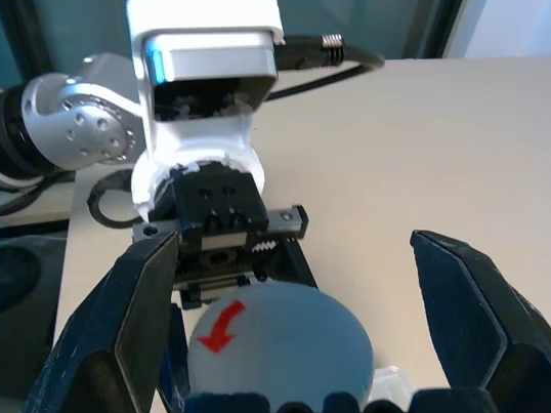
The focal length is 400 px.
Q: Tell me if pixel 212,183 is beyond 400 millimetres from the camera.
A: no
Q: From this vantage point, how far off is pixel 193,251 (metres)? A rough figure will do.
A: 0.17
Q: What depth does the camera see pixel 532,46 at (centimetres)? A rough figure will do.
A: 151
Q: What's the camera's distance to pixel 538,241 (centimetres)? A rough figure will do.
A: 45
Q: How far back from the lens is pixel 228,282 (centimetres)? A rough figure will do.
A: 20
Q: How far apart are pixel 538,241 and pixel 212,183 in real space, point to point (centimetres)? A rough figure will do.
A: 42
